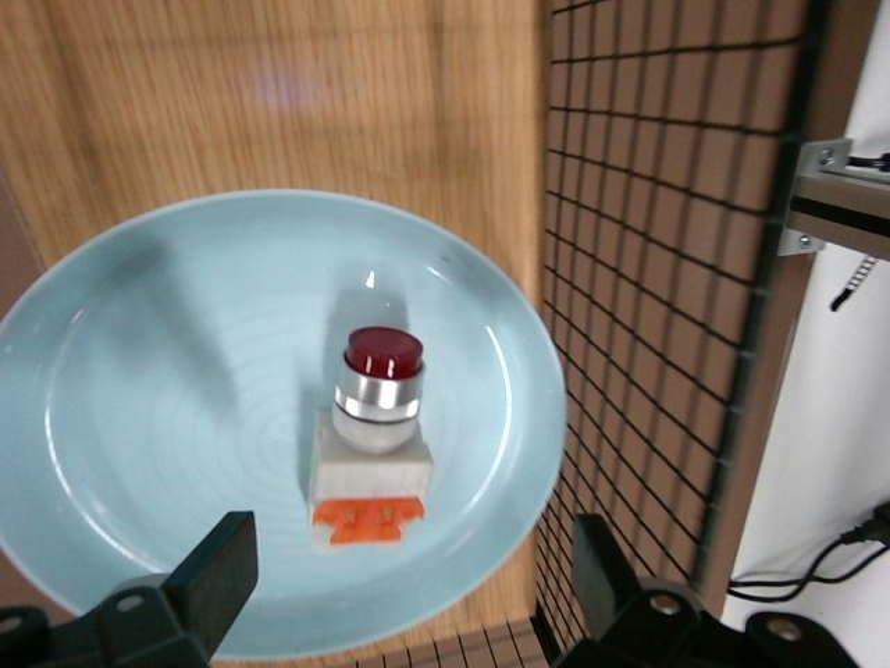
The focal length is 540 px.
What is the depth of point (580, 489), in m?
0.193
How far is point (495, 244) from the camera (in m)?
0.180
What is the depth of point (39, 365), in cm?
15.1
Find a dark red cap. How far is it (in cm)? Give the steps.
Pixel: (387, 354)
Edge pixels: (347, 347), (420, 359)
Apparent size = √((420 − 347)² + (359 − 347)²) = 74 px
True size ≈ 2.3 cm
Depth = focal length × true size / apparent size = 540 × 2.3 / 74 = 16.8 cm
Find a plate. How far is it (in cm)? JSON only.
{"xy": [171, 355], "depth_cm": 16.9}
